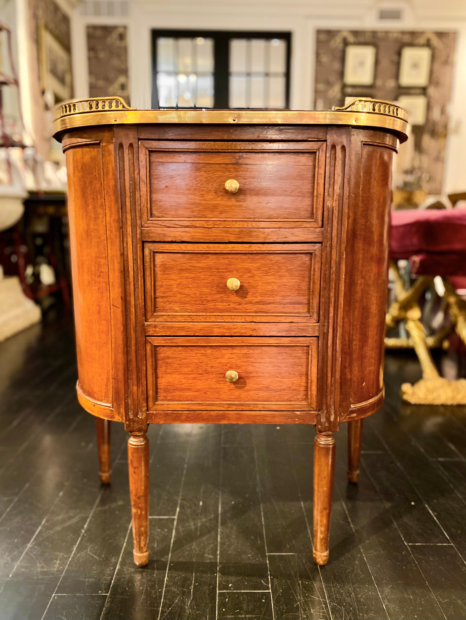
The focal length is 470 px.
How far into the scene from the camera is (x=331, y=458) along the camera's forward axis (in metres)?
1.12

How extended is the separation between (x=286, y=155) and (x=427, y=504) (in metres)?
1.15

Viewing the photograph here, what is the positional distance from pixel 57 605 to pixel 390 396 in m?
1.78

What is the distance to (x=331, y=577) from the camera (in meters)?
1.15

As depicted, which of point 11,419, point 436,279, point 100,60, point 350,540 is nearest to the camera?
point 350,540

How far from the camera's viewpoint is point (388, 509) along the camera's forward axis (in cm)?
143

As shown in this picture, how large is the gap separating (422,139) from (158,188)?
6.72 meters

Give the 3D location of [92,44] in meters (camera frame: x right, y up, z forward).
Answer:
(-1.92, 3.63, 6.46)

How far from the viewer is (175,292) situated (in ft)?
3.48

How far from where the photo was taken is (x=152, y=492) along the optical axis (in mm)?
1515

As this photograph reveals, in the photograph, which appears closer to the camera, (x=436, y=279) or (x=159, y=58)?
(x=436, y=279)

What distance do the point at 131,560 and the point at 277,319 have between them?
731 mm

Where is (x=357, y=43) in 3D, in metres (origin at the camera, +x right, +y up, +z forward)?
(1.70, 3.66, 6.47)

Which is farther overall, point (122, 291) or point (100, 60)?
point (100, 60)

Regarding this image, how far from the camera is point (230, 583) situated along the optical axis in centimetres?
113

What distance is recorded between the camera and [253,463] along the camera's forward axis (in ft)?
5.55

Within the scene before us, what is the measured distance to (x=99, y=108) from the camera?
99 cm

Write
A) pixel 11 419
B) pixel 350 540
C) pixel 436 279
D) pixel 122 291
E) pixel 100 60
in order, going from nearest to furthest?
pixel 122 291 < pixel 350 540 < pixel 11 419 < pixel 436 279 < pixel 100 60

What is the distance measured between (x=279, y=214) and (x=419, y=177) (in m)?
5.95

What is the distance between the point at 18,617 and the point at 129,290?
0.75m

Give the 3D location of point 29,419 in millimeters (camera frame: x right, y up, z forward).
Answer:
(-891, -478, 2064)

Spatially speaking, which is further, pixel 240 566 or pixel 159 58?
pixel 159 58

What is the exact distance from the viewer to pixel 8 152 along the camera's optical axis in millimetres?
3715
